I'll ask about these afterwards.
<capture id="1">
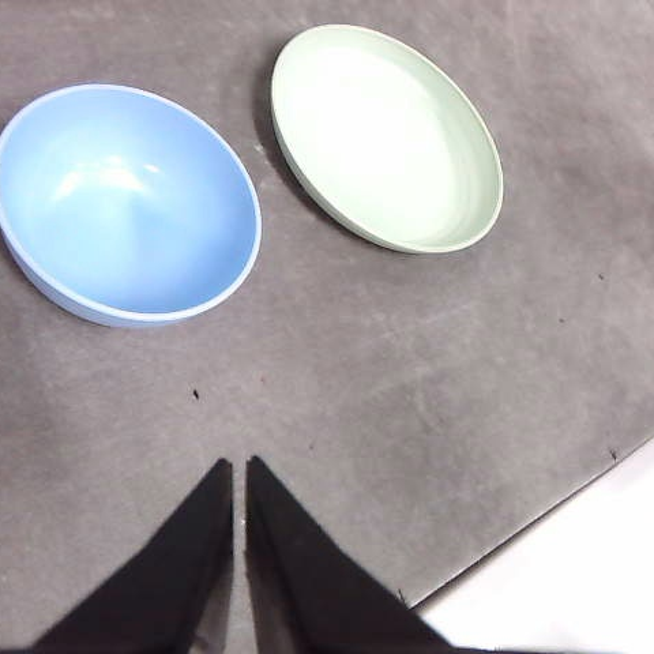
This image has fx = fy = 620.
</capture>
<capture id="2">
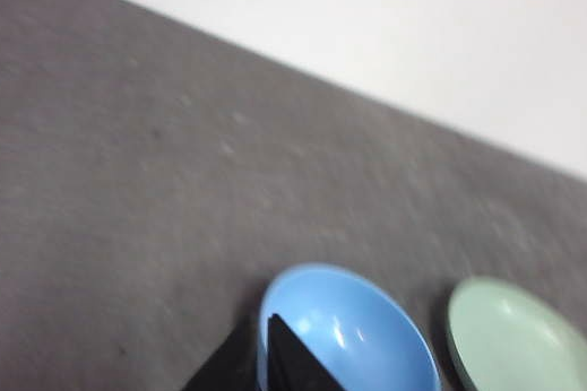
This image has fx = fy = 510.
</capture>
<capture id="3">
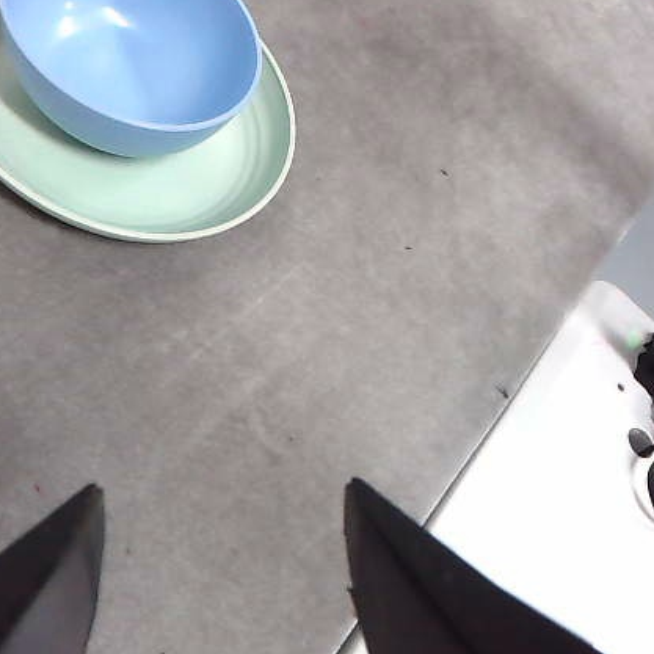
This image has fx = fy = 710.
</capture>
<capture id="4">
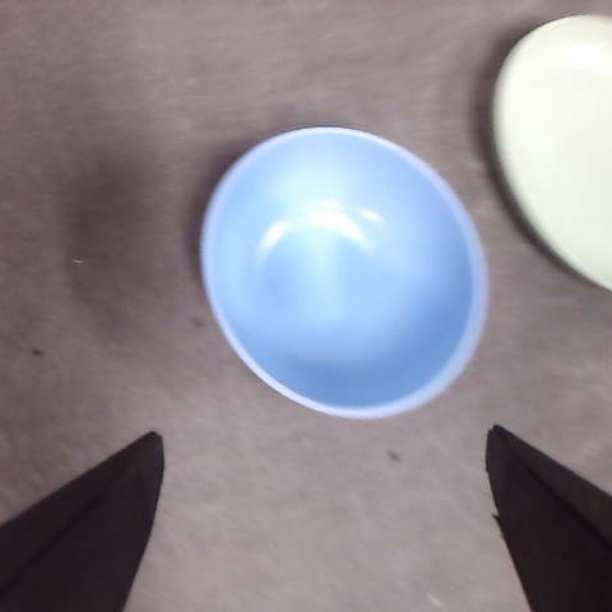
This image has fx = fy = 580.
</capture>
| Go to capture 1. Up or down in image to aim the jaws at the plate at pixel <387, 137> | Up. |
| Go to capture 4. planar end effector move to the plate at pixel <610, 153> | Right: 19 cm, then up: 3 cm. |
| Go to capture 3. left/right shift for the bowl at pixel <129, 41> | Left: 6 cm. |
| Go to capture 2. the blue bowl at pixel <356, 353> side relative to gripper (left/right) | Right. |
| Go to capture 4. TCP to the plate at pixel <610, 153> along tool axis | 31 cm. |
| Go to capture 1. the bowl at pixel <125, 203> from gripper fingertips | 26 cm. |
